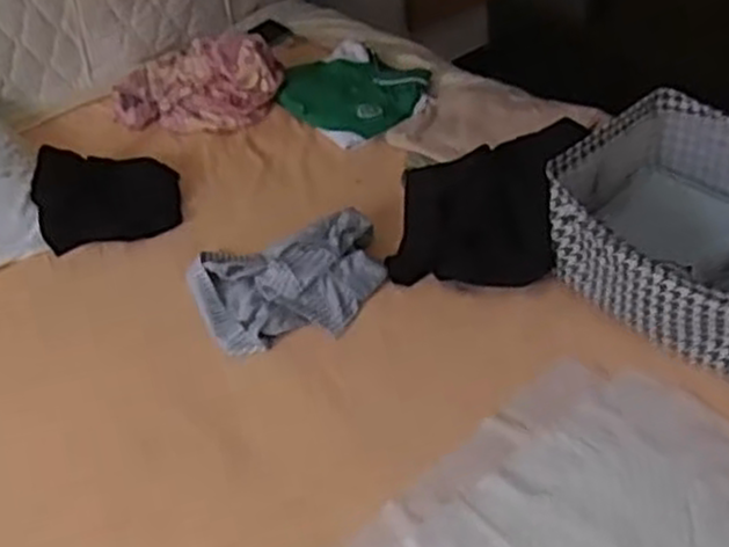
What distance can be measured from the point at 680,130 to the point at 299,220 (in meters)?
0.663

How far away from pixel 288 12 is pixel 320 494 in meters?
1.436

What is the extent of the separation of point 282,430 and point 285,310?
191mm

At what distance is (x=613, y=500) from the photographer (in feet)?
3.431

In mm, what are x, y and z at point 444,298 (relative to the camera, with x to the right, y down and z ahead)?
(123, 38, 1355)

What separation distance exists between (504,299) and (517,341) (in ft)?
0.267

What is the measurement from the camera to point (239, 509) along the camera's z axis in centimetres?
114.7

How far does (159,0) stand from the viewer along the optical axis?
1978mm

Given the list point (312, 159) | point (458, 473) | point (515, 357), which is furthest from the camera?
point (312, 159)

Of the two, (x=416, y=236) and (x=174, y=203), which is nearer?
(x=416, y=236)

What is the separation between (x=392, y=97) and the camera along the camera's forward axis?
6.028ft

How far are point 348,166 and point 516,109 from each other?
336mm

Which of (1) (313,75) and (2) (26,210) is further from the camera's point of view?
(1) (313,75)

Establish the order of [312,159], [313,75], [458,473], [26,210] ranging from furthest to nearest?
[313,75] → [312,159] → [26,210] → [458,473]

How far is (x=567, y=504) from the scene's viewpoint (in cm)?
104.8

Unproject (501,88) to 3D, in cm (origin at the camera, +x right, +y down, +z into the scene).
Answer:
(27.6, -37.3, 177.0)

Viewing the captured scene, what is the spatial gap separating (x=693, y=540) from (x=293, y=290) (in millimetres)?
664

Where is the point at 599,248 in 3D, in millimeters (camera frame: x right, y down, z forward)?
(338, -36, 1257)

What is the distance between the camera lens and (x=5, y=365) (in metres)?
1.399

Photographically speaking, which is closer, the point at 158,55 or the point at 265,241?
the point at 265,241

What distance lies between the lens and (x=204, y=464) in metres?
1.181

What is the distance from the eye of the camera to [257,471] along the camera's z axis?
119.0 centimetres

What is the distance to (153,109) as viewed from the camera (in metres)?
1.847
